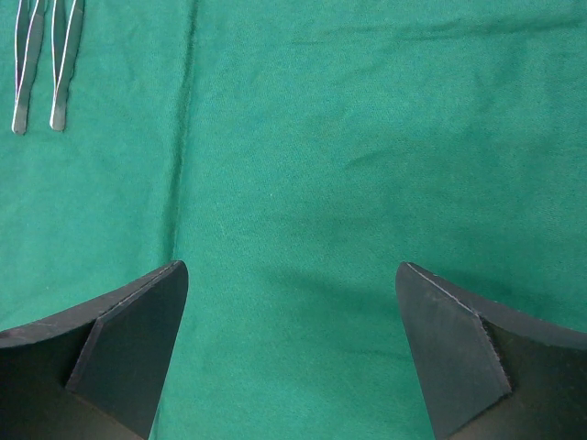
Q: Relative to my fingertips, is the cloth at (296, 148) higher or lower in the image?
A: In the image, the cloth at (296, 148) appears higher than the fingertips.
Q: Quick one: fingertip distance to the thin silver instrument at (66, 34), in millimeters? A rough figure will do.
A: The thin silver instrument at (66, 34) is 259 mm away.
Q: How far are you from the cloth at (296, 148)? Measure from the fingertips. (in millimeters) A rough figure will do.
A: About 96 mm.
